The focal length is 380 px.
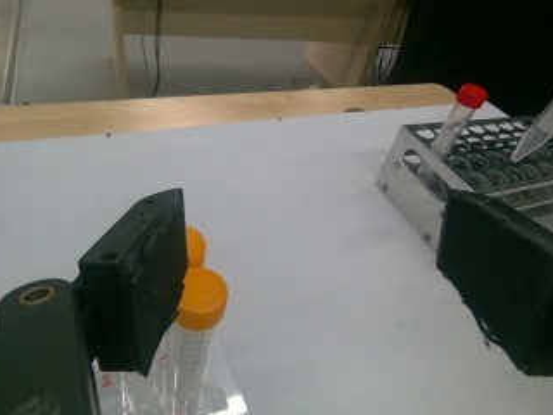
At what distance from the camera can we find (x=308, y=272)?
30.4 centimetres

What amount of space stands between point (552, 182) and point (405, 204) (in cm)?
12.9

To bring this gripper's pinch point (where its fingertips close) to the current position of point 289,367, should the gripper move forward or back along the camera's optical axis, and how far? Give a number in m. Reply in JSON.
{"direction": "forward", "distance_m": 0.133}

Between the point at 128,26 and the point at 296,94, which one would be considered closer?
the point at 296,94

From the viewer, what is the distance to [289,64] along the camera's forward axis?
2.279 metres

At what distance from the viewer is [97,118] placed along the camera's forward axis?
43.5 cm

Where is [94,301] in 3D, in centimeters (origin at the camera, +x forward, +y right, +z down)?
(6.6, -3.3, 1.7)

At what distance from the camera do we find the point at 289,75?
217.1 cm

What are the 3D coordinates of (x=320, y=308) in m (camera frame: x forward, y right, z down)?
(0.282, 0.033, 0.076)

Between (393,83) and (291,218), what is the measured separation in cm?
137.0

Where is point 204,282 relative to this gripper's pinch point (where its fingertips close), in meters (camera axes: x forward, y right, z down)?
(0.026, -0.035, 0.026)

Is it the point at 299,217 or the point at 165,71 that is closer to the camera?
the point at 299,217

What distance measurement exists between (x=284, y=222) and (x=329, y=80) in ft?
6.371

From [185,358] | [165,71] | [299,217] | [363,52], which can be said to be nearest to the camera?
[185,358]

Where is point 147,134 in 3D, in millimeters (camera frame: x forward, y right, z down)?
(396, -136, -78)

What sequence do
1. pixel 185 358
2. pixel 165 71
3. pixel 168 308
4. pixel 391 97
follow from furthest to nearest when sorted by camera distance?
1. pixel 165 71
2. pixel 391 97
3. pixel 185 358
4. pixel 168 308

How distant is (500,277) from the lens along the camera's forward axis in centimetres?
7.8

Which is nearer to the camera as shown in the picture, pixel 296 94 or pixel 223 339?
pixel 223 339

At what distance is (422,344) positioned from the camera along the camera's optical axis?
0.907 feet

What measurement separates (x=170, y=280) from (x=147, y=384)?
0.095 meters

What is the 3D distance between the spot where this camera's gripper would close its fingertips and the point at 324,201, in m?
0.263

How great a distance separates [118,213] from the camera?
31.1cm

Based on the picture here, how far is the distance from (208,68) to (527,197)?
6.423 ft

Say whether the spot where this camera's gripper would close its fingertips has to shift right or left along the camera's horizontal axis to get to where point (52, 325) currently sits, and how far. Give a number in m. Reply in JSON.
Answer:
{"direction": "left", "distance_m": 0.043}

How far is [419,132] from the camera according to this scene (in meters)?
0.362

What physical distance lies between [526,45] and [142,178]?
125.2cm

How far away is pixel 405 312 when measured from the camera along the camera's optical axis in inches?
11.59
